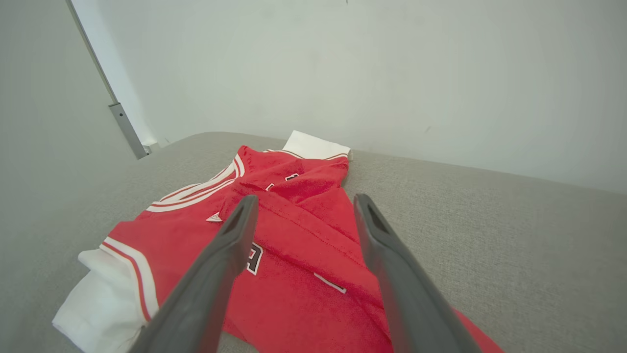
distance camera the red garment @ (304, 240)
9.0 inches
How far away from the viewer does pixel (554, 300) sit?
7.1 inches
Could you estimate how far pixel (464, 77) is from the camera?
17.1 inches
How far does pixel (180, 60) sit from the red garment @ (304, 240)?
32.2 inches
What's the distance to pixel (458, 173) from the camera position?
13.7 inches
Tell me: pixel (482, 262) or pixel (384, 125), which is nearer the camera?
pixel (482, 262)
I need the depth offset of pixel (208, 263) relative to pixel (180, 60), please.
-26.6 inches
